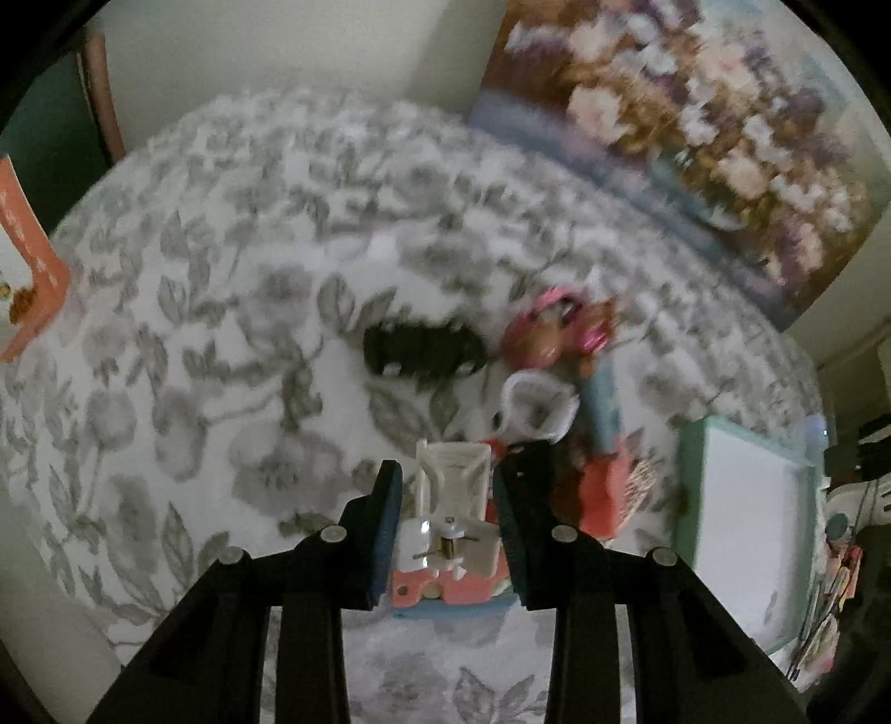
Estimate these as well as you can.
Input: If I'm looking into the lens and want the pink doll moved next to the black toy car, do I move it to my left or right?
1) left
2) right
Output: 2
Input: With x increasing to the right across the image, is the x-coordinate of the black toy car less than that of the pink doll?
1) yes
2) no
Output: 1
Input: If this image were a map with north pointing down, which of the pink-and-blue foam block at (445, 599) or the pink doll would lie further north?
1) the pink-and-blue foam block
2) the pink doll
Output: 1
